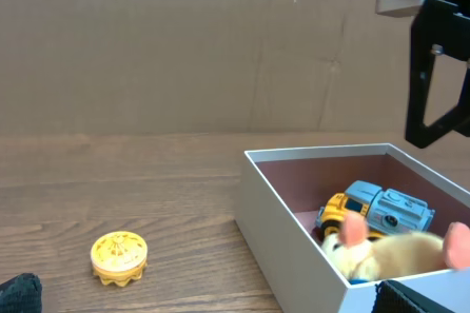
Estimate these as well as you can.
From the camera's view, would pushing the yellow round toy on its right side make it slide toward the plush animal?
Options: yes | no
no
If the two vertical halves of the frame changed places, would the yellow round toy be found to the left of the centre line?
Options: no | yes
no
